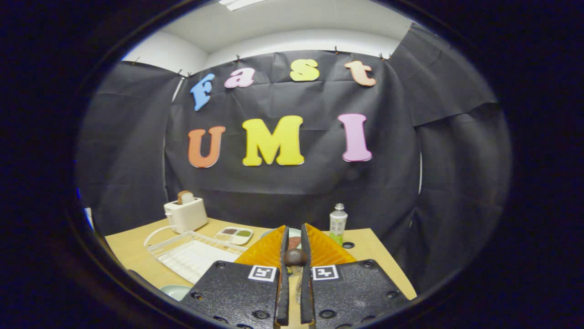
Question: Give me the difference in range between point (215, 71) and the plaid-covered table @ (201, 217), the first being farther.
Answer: no plaid-covered table in this image

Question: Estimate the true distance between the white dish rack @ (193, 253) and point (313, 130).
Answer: 34.3 inches

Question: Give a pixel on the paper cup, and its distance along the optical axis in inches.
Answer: can't see any paper cup

